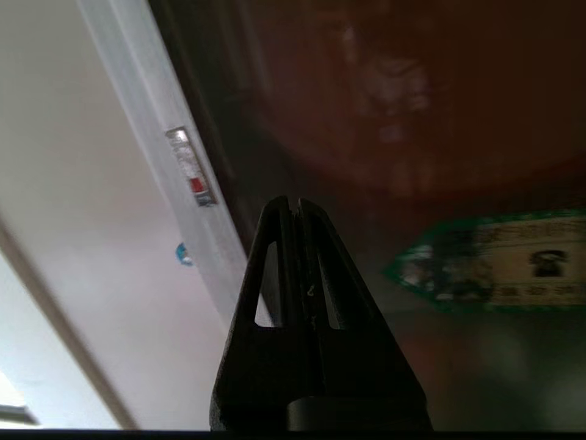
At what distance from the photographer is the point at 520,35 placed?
0.30 m

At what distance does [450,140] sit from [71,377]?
1.17 metres

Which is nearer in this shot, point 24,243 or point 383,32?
point 383,32

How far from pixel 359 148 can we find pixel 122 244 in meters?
0.61

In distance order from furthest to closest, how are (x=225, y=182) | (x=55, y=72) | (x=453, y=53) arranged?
1. (x=55, y=72)
2. (x=225, y=182)
3. (x=453, y=53)

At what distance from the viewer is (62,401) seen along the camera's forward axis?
45.75 inches

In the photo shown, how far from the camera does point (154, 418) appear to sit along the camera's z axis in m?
1.11

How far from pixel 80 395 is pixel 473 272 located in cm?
117.2

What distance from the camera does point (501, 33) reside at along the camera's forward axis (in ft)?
1.00

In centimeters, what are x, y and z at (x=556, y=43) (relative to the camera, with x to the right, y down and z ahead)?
(18.6, -12.5, 29.9)

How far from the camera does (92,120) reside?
676 mm

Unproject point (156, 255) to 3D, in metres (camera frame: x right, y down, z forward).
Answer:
(-0.279, 0.071, 0.789)

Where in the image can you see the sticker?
(514, 263)

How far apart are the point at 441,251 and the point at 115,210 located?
0.62 m

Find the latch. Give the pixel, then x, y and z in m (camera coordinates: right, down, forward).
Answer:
[191,166], at (-0.104, -0.054, 0.396)

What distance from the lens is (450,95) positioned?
33.4cm

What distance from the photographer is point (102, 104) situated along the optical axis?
0.65 metres

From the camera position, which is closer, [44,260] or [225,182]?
[225,182]

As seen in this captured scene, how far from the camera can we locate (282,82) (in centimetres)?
36.7
